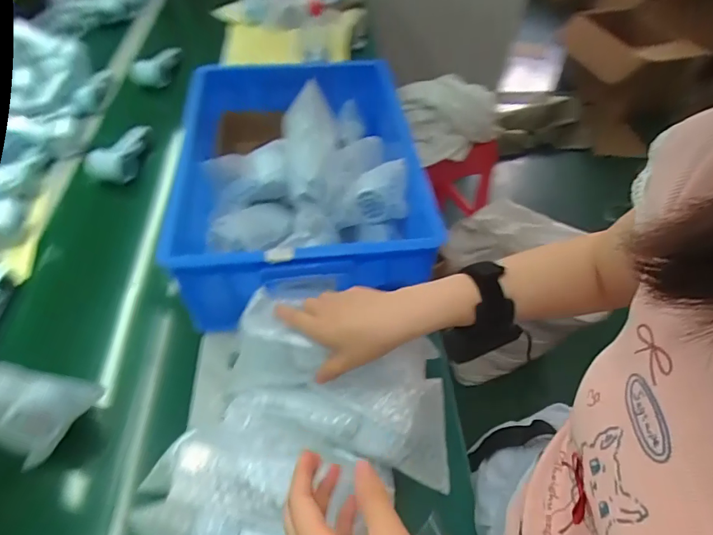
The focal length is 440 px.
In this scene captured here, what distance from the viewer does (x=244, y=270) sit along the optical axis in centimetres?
51.7

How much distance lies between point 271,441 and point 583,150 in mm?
2582

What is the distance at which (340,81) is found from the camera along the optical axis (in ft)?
2.537

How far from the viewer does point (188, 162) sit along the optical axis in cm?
65.3

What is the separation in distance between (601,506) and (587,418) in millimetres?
41

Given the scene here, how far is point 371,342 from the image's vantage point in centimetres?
38.2

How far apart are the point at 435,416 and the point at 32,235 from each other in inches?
27.74

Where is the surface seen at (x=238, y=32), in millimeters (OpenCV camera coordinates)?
(-292, -581, 1079)

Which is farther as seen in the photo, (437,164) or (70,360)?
(437,164)

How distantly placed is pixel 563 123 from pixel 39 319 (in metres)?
2.457

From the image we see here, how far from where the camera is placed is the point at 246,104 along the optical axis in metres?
0.791

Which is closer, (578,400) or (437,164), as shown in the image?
(578,400)

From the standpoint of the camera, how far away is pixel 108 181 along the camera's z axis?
80.3 cm

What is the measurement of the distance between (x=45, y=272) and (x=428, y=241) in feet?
2.268

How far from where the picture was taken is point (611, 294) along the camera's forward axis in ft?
1.215

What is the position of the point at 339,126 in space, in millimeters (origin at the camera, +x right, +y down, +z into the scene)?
(-30, -260, 800)

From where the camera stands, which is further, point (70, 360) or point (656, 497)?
point (70, 360)

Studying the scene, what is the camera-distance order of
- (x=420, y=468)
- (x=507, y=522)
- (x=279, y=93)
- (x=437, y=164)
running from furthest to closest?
(x=437, y=164) → (x=279, y=93) → (x=420, y=468) → (x=507, y=522)

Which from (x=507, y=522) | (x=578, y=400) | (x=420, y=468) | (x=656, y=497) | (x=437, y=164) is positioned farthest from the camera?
(x=437, y=164)

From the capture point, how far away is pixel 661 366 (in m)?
0.195

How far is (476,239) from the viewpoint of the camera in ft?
3.935

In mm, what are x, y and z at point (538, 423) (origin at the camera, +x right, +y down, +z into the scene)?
(172, 147, 410)

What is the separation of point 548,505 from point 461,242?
0.951 meters
